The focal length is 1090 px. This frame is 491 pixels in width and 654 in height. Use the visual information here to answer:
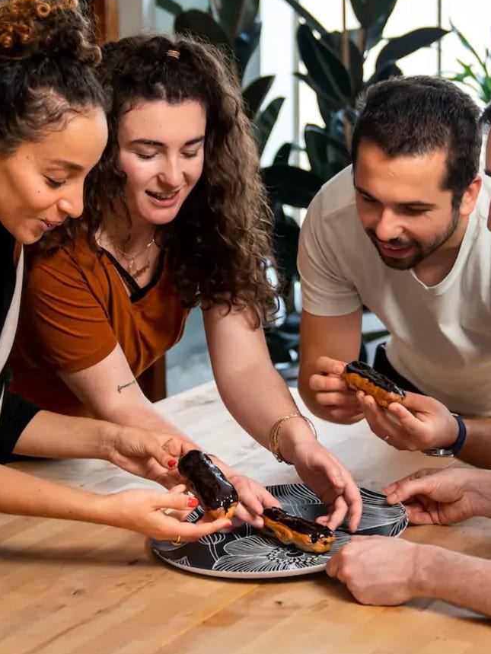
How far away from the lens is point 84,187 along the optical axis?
2043 millimetres

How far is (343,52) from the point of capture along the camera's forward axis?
13.4 ft

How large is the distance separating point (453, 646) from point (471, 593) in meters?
0.10

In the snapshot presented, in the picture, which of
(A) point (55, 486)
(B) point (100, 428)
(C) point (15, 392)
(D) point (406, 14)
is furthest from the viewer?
(D) point (406, 14)

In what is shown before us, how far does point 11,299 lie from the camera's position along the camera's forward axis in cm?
187

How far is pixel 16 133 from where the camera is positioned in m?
1.64

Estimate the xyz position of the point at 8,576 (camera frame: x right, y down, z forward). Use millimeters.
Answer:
(-353, 372, 1637)

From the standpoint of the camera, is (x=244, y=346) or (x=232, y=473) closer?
(x=232, y=473)

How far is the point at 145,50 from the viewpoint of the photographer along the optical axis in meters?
2.08

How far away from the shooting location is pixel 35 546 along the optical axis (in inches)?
68.9

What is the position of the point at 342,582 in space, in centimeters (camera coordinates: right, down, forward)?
(14, 37, 159)

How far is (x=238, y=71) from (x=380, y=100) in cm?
231

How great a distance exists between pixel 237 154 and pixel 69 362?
54 cm

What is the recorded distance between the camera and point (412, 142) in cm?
198

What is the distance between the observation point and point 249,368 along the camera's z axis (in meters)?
2.25

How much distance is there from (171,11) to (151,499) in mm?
3062

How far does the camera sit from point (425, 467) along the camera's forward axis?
6.89ft

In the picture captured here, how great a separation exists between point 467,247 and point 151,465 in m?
0.76

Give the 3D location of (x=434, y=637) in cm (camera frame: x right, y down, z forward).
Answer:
(25, 40, 144)

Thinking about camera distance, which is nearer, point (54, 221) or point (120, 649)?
point (120, 649)

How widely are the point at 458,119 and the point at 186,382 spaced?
284 centimetres

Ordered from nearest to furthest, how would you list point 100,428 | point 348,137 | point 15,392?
point 100,428 < point 15,392 < point 348,137

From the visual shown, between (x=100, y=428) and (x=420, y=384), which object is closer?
(x=100, y=428)
